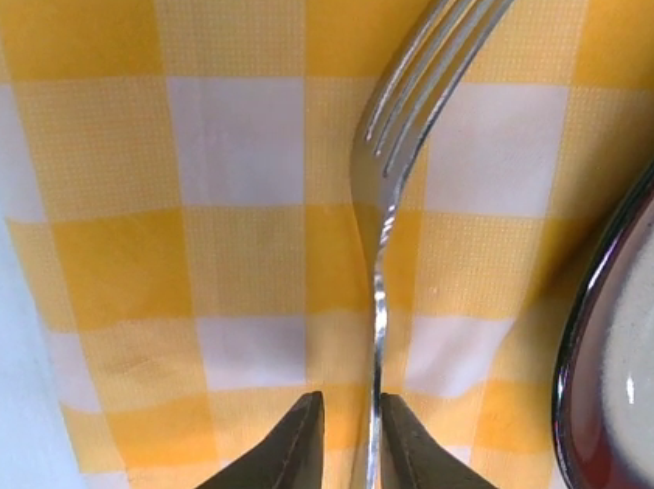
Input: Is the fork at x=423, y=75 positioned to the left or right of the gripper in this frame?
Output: right
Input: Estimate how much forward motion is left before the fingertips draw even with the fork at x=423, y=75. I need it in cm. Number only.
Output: 2.3
